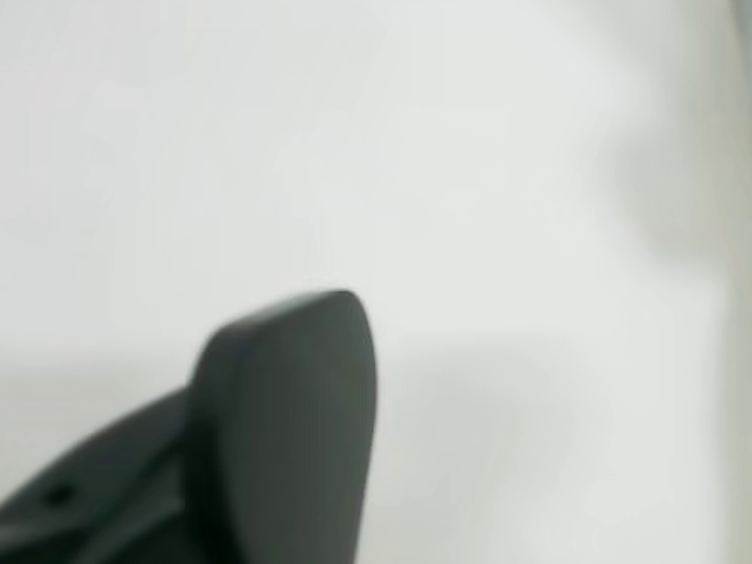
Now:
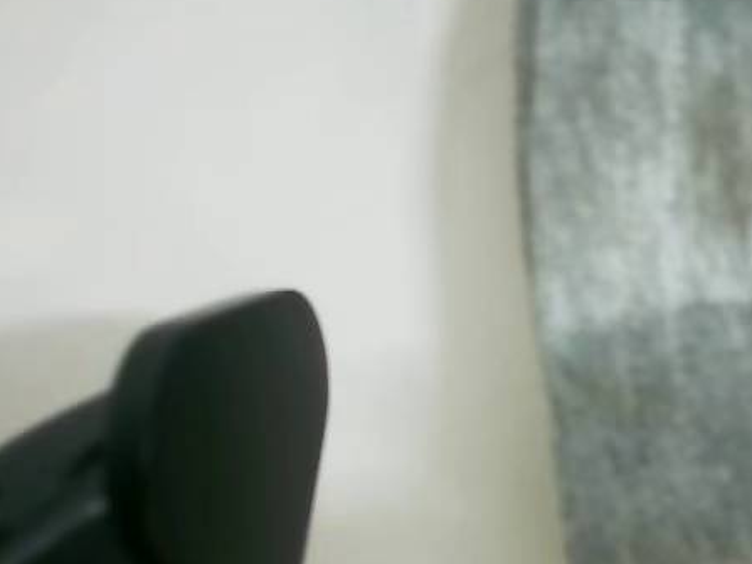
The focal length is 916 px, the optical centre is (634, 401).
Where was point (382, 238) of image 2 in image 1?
[689, 454]
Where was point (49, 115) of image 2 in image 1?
[450, 361]
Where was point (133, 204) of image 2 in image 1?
[508, 425]
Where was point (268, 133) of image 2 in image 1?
[603, 375]
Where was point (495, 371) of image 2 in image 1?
out of view
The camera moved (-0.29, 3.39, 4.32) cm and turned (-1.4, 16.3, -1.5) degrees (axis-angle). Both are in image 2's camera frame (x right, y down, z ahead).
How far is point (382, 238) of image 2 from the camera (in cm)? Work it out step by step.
Match in image 1: (689, 454)
Lens distortion: small
Corrected for the turn = (689, 454) rotated by (1.4, -16.3, 1.5) degrees = (424, 430)
Shift in y = 430 - 238 = 192 px
Pixels from centre = 430 - 401 = 29 px
Depth = (focal length * move down - pixels from centre * move ahead) / shift = (916 * 3.39 - 29 * 4.32) / 192 = (3105.24 - 125.28) / 192 = 2979.96 / 192 = 15.5 cm
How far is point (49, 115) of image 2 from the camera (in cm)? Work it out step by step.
Match in image 1: (450, 361)
Lens distortion: small
Corrected for the turn = (450, 361) rotated by (1.4, -16.3, 1.5) degrees = (155, 324)
Shift in y = 324 - 115 = 209 px
Pixels from centre = 324 - 401 = -77 px
Depth = (focal length * move down - pixels from centre * move ahead) / shift = (916 * 3.39 - (-77) * 4.32) / 209 = (3105.24 - (-332.64)) / 209 = 3437.88 / 209 = 16.4 cm
